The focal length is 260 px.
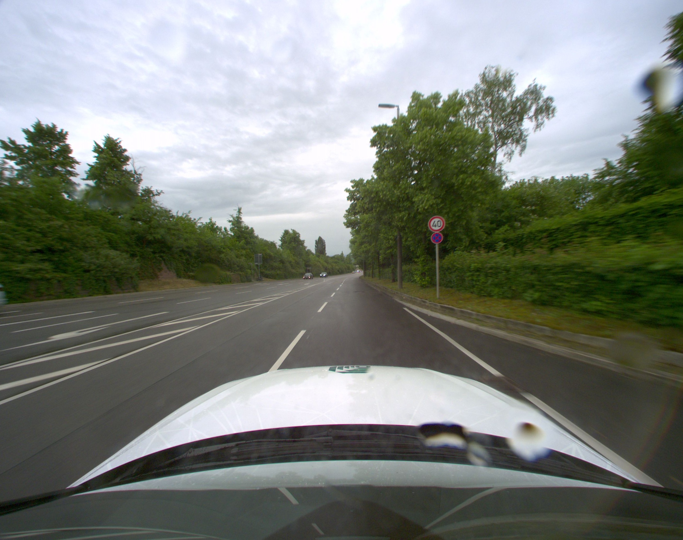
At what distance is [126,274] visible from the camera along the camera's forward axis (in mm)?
17897

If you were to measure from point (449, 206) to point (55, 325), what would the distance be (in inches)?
566

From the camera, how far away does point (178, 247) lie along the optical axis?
27247 mm

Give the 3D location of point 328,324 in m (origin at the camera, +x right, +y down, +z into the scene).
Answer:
(-0.51, 1.58, 7.25)

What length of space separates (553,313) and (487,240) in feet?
34.0

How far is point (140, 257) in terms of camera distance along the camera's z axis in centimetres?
2195

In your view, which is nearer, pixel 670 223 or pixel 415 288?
pixel 670 223

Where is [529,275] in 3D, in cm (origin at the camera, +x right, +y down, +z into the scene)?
(450, 17, 628)

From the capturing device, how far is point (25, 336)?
652 cm

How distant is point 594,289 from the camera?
4.77 metres

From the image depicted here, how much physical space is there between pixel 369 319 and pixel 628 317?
17.9 ft

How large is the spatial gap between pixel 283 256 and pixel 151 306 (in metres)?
42.1

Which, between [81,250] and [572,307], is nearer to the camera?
[572,307]

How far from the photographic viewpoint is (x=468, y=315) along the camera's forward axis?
7182 millimetres

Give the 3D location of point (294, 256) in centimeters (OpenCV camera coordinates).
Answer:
(-1313, -286, 6452)

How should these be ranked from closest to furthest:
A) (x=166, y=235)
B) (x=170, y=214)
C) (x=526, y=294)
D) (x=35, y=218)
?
(x=526, y=294) < (x=35, y=218) < (x=166, y=235) < (x=170, y=214)

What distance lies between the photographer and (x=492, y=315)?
634 centimetres

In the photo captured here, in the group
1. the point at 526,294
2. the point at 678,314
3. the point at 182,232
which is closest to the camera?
the point at 678,314

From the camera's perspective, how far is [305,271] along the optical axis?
6846 cm

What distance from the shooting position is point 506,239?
13026 mm

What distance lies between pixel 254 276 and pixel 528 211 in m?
36.9

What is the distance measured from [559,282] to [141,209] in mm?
26722

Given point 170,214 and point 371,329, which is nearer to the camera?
point 371,329
